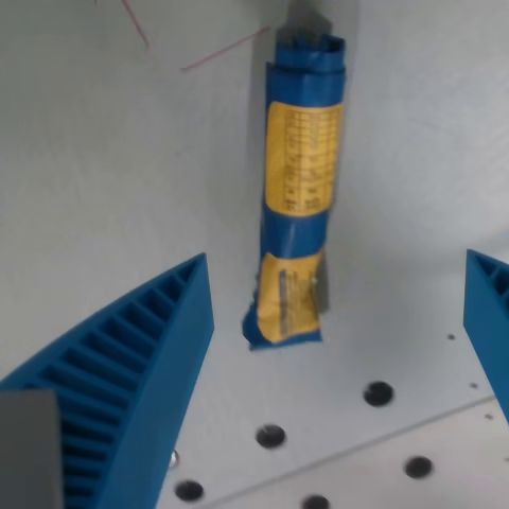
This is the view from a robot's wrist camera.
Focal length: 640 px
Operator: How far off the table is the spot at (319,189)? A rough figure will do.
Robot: 33 millimetres.
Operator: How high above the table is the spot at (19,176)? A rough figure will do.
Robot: 0 millimetres.
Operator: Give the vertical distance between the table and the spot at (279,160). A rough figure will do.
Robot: 31 millimetres.
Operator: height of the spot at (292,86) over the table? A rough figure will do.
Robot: 34 millimetres.
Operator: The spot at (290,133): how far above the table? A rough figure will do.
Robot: 33 millimetres.
